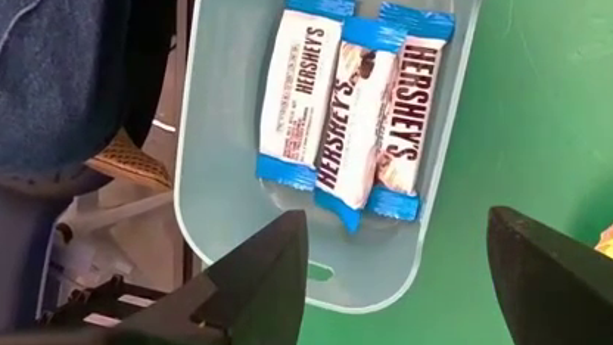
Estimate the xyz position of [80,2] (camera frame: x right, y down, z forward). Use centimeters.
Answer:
(-13.0, -9.9, 28.3)

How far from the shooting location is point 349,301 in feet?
0.61

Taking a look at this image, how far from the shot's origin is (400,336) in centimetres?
24.3

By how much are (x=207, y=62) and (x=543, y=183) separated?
0.15 meters

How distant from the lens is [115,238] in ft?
3.54

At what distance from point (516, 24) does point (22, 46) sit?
0.27 m

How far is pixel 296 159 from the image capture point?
0.23 m

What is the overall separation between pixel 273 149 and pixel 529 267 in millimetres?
168

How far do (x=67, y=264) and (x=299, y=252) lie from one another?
0.91 m

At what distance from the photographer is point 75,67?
293 millimetres

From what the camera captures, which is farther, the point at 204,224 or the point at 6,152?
the point at 6,152

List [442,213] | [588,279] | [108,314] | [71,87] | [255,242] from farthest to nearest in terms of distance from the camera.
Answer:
[108,314], [71,87], [442,213], [255,242], [588,279]

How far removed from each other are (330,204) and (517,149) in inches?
3.56

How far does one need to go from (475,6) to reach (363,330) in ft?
0.56

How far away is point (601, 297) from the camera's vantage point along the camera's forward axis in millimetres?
61

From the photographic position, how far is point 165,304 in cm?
6.7

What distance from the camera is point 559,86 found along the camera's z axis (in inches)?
7.67

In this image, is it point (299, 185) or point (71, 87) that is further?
point (71, 87)

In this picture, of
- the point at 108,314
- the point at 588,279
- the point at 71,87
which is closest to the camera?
the point at 588,279

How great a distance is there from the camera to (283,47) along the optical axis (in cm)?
22.4

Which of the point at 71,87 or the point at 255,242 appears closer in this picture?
the point at 255,242

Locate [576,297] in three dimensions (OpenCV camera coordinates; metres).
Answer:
(0.039, 0.018, 0.067)

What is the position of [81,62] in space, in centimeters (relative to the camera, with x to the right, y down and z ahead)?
(-13.3, -6.6, 29.3)
